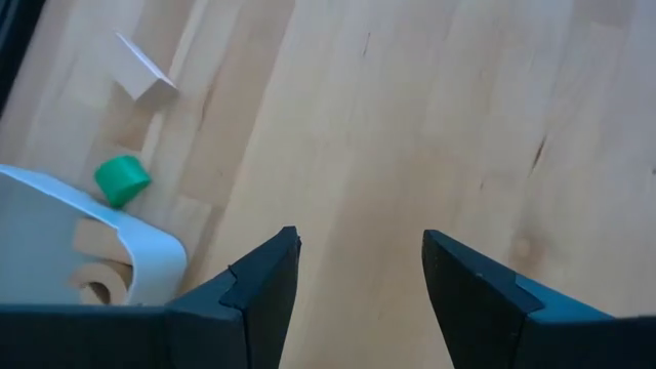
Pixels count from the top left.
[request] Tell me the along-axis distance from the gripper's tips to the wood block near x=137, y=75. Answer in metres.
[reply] Roughly 0.195 metres
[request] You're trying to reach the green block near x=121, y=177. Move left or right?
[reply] Left
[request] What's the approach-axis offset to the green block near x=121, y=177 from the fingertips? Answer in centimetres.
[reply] Roughly 16.9 centimetres
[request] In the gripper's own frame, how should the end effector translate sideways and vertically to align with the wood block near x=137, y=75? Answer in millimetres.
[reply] 173 millimetres to the left, 50 millimetres up
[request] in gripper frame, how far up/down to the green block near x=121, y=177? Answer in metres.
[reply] 0.032 metres down
